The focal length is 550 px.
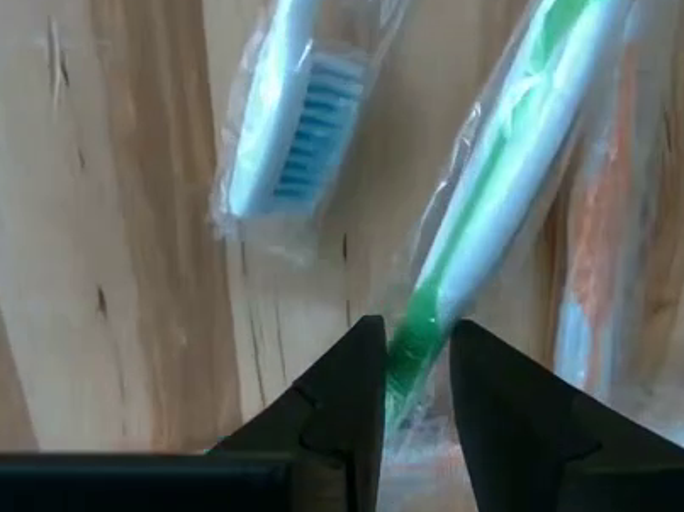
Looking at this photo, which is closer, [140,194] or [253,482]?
[253,482]

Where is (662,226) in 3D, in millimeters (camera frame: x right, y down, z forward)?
(70, -6, 116)

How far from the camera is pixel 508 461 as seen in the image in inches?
2.85

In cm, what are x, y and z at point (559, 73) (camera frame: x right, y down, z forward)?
(3.6, -3.0, 8.8)

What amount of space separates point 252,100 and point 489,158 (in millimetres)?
42

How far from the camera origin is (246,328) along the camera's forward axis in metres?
0.11

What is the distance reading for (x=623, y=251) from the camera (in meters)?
0.11

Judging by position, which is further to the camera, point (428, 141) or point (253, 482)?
point (428, 141)

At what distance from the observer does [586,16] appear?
0.278ft

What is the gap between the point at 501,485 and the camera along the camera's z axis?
76 mm

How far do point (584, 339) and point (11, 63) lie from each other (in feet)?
0.40

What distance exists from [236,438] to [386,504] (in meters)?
0.09

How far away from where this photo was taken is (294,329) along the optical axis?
0.379 feet

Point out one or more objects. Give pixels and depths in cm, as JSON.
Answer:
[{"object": "tabletop", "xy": [46, 202], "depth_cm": 10.0}, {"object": "green toothbrush", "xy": [504, 168], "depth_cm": 9.4}]

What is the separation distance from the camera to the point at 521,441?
0.07m

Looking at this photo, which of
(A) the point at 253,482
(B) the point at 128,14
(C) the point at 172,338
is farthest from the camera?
(C) the point at 172,338

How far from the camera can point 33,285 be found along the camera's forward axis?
107 mm
